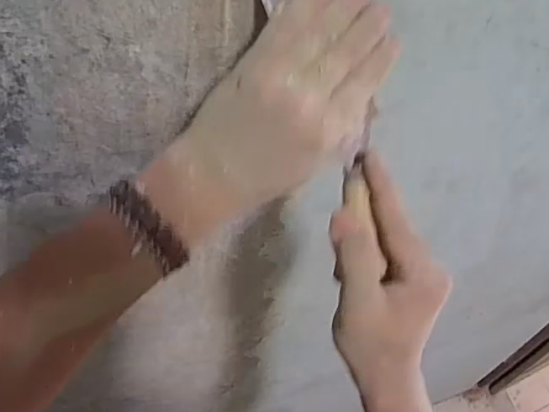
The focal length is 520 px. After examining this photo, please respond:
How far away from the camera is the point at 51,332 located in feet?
0.811

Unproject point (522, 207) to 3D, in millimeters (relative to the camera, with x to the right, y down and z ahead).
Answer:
(334, -2, 642)

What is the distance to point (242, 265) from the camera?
49.8 centimetres

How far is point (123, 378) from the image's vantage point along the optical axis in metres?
0.628

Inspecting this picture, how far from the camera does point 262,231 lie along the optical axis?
472 millimetres

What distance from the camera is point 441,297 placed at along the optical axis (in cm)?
28.1

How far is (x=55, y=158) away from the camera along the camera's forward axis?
1.037 feet

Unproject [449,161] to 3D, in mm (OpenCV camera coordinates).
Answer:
(171, -45, 484)

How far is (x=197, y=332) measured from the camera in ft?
1.913

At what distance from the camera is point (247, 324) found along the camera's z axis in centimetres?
60.4

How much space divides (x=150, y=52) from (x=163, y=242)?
4.36 inches

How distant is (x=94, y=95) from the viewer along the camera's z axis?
293 mm

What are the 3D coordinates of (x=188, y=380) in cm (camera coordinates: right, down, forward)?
(-12.1, 24.8, 70.1)
